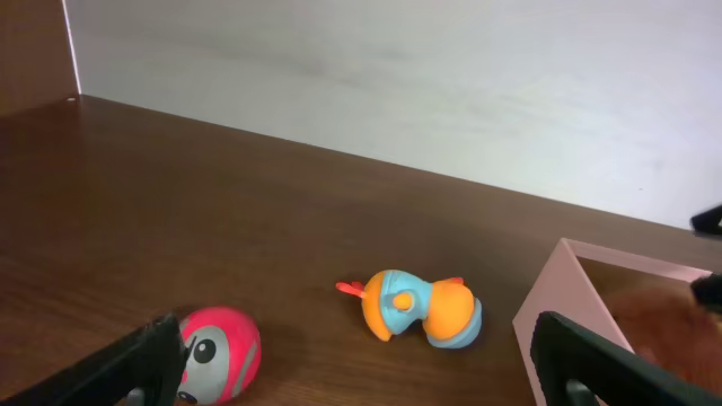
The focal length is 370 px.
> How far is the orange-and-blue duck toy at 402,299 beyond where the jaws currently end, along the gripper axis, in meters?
0.150m
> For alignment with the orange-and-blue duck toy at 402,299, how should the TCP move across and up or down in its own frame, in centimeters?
3.1cm right, 11.8cm down
